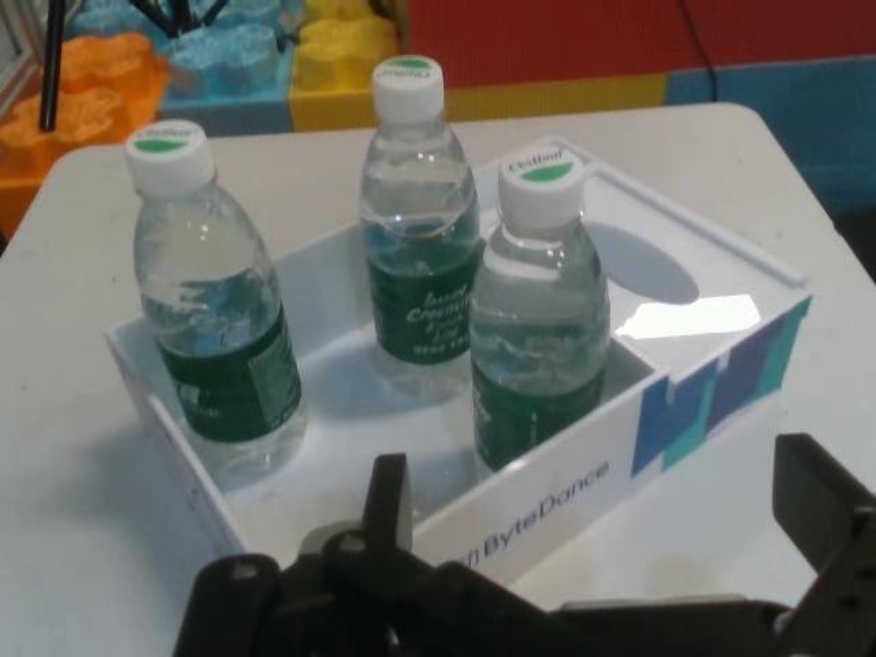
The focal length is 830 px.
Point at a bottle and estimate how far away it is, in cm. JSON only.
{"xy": [539, 297], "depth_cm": 32.1}
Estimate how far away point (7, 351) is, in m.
0.52
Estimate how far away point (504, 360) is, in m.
0.34
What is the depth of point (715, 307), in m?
0.41
